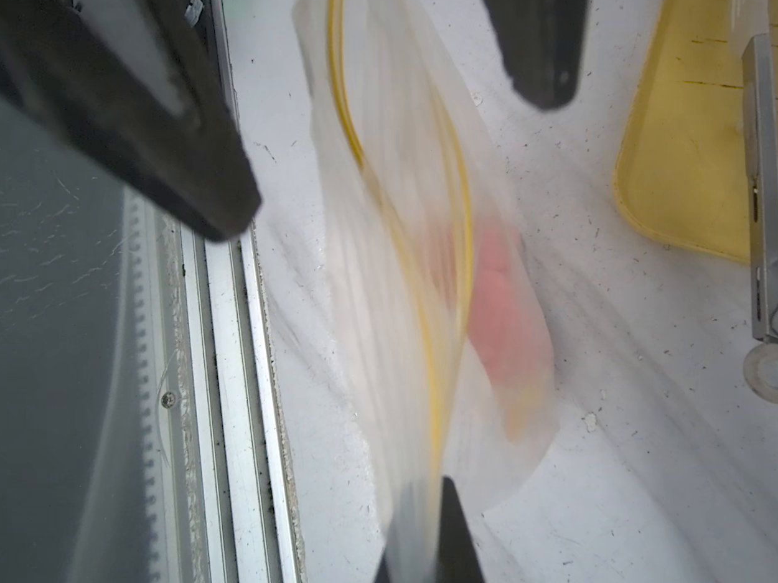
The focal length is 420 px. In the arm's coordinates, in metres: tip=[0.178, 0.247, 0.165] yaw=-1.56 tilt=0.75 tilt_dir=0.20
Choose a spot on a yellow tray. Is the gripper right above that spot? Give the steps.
Yellow tray: at (689, 86)
Where the gripper would land: (476, 434)
Offset right in the picture ~ 0.134 m
Offset up in the picture ~ 0.188 m
Picture right, in the arm's axes = (cos(yaw), sin(yaw)) = (cos(-1.56), sin(-1.56)) = (0.011, -1.000)
Picture up, in the arm's axes = (-sin(yaw), cos(yaw)) = (1.000, 0.011)
Move = offset right * picture right + offset up * picture up = 0.134 * (0.011, -1.000) + 0.188 * (1.000, 0.011) = (0.189, -0.132) m
Goal = tip + move = (0.178, 0.247) + (0.189, -0.132) = (0.367, 0.115) m
Distance to move = sqrt(0.189**2 + (-0.132)**2) = 0.231 m
Lined up (within 0.02 m)? 0.231 >= 0.02, so no
